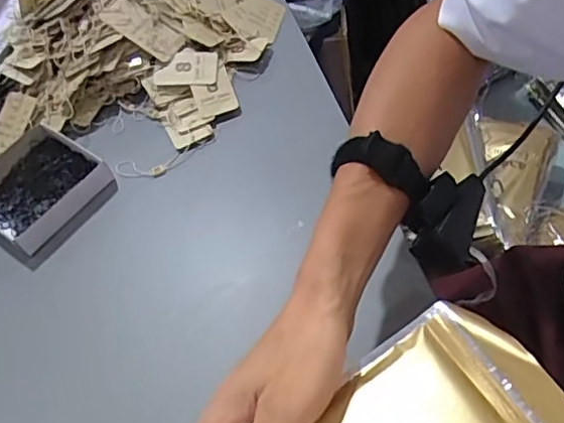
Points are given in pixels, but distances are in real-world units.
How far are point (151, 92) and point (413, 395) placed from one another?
420 millimetres

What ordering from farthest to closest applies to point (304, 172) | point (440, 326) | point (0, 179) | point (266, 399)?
point (304, 172)
point (0, 179)
point (440, 326)
point (266, 399)

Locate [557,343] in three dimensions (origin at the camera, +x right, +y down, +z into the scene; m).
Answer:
(0.227, 0.109, 0.470)

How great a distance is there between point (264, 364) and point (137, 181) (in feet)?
0.975

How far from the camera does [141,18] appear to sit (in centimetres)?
60.6

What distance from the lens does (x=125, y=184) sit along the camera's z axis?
1.836ft

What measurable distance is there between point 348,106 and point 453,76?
0.562 m

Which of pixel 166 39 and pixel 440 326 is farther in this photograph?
pixel 166 39

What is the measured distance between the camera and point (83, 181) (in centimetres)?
53.4

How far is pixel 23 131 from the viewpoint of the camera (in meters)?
0.592

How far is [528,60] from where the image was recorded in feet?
1.214

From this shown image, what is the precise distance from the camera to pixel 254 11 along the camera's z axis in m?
0.652

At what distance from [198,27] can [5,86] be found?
0.213 meters

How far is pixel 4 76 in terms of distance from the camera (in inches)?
23.71

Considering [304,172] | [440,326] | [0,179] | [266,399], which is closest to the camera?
[266,399]

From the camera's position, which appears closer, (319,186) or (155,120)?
(155,120)

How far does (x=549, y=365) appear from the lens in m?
0.460

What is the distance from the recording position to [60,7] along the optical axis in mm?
616

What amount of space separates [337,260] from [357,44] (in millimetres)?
1047

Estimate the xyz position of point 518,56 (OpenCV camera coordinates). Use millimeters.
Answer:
(152, -100, 370)

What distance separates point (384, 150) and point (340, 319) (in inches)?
4.40

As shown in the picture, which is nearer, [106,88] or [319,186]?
[106,88]

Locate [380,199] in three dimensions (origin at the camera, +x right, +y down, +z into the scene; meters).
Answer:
(0.061, -0.007, 0.358)
